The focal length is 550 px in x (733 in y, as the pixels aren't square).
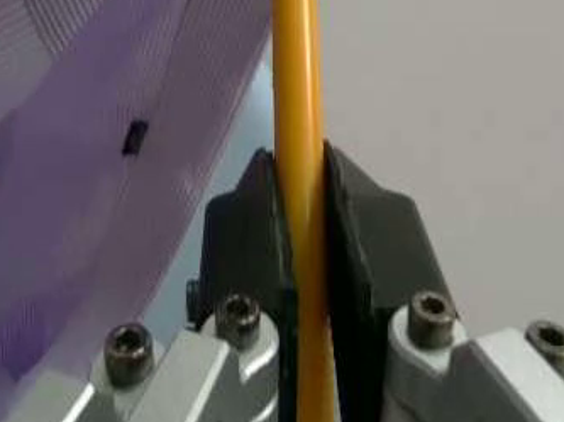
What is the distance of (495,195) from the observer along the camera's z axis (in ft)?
2.072

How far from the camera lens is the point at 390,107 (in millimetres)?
649

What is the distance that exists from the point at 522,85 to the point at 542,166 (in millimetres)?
71

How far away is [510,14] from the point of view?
0.629m

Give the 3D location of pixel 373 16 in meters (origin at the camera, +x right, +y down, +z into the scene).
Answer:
(0.106, -0.171, 0.649)

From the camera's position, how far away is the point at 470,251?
63.3 cm

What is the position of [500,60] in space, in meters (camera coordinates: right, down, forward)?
(0.245, -0.127, 0.632)

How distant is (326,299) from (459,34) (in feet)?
1.889

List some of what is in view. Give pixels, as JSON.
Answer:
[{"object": "shirt", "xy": [49, 21]}, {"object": "hanger", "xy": [295, 38]}]

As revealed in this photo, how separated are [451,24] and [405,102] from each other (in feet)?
0.272

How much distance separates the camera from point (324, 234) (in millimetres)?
120

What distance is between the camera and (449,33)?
2.092 ft

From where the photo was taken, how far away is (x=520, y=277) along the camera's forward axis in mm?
625

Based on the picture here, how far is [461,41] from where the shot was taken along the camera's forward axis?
0.636m
